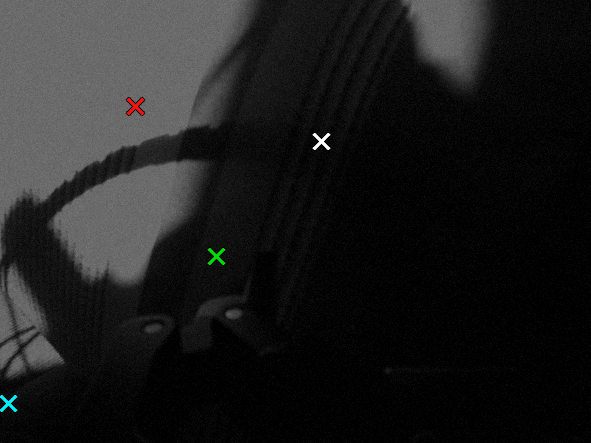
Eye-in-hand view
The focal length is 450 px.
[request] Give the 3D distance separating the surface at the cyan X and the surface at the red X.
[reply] About 391 mm.
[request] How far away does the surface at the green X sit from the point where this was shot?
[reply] About 211 mm.
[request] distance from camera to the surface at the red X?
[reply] About 224 mm.
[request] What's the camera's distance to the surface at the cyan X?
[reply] About 458 mm.
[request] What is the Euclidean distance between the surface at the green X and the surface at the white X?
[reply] About 74 mm.
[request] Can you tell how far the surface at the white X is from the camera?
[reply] About 181 mm.
